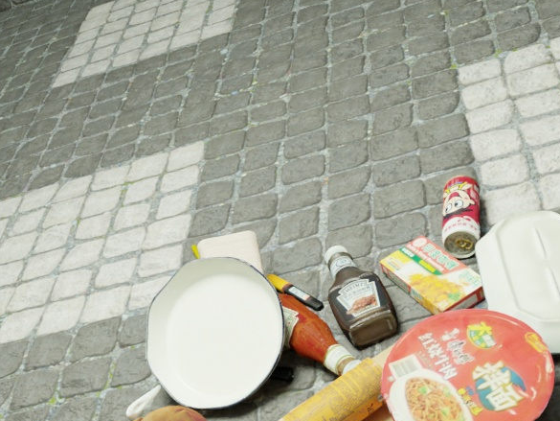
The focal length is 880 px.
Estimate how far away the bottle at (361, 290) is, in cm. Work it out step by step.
Opposite edges: (331, 246), (379, 342)
True size ~ 14.9 cm
Apparent size = sqrt((379 - 331)**2 + (342 - 246)**2) = 107 px
Distance = focal length * true size / apparent size = 880 * 14.9 / 107 = 122.5 cm
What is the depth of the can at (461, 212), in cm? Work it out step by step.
Opposite edges: (463, 175), (460, 259)
True size ~ 12.0 cm
Apparent size = sqrt((463 - 460)**2 + (259 - 175)**2) = 84 px
Distance = focal length * true size / apparent size = 880 * 12.0 / 84 = 125.7 cm
